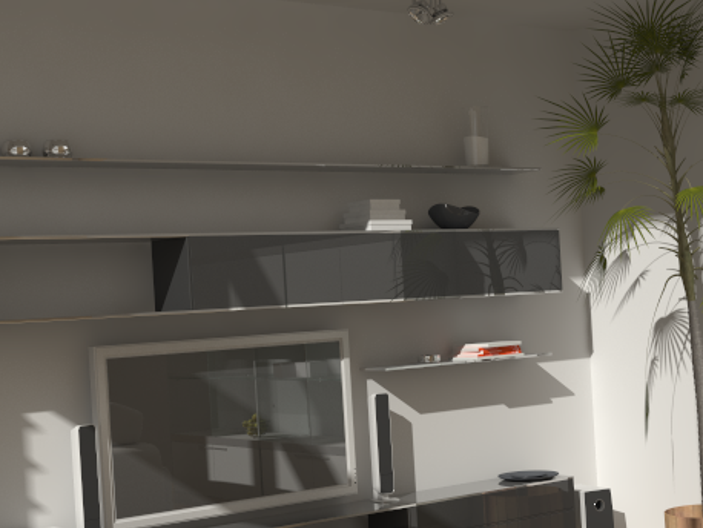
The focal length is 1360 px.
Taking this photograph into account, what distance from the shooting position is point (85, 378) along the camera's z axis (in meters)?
5.38

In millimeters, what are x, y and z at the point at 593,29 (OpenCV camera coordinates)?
(1234, -1192, 6968)

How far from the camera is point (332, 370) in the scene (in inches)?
235

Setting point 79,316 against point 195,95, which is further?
point 195,95

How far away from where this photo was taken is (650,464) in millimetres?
6722

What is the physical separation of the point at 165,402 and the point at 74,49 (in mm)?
1446

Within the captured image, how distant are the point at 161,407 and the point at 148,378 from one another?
0.43 ft

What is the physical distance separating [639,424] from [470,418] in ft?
2.97

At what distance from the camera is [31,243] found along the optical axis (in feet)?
17.1

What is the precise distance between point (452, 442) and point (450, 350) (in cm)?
44

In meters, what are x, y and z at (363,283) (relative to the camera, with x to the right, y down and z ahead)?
(0.05, 0.08, 5.83)

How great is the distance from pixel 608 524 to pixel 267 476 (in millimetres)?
1857

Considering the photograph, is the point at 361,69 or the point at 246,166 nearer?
the point at 246,166

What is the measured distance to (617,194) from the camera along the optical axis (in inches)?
270

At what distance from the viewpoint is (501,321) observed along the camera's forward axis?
669 centimetres

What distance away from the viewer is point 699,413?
613 cm

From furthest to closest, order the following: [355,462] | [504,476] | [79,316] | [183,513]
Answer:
[504,476], [355,462], [183,513], [79,316]

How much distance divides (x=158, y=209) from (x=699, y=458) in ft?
9.34

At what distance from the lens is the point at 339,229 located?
6.15 meters

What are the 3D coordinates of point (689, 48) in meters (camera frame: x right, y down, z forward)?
(1.48, -0.94, 5.96)

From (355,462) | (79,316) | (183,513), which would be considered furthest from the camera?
(355,462)

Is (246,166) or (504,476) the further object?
(504,476)

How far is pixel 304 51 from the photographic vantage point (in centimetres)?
610
